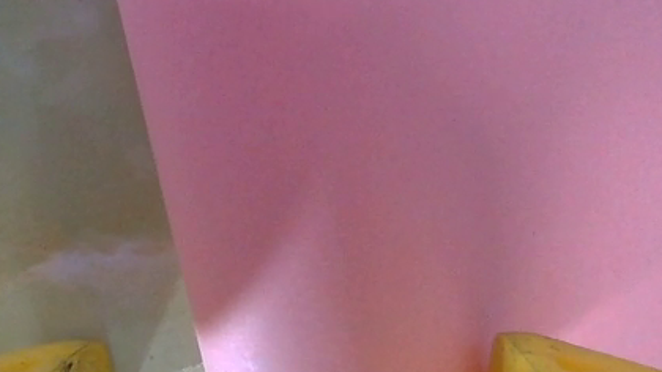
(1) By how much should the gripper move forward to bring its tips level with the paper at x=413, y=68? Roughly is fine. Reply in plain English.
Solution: The gripper's remaining advance to be level with the paper at x=413, y=68 is 1 centimetre.
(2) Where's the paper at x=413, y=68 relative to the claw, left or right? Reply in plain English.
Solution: With respect to the fingers, the paper at x=413, y=68 is located on the right.
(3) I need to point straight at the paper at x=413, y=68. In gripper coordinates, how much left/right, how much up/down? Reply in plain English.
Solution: To center the paper at x=413, y=68 on the tool axis, the gripper moves 1.7 cm right and 3.8 cm up.
